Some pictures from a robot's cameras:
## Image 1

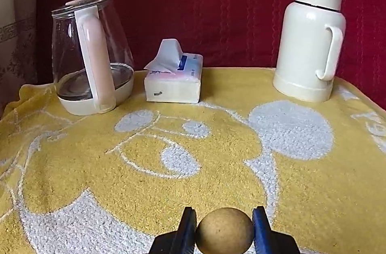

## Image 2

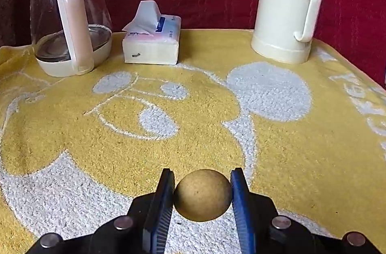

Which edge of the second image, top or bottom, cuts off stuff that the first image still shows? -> top
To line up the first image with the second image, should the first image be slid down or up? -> up
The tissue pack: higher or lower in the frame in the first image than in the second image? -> lower
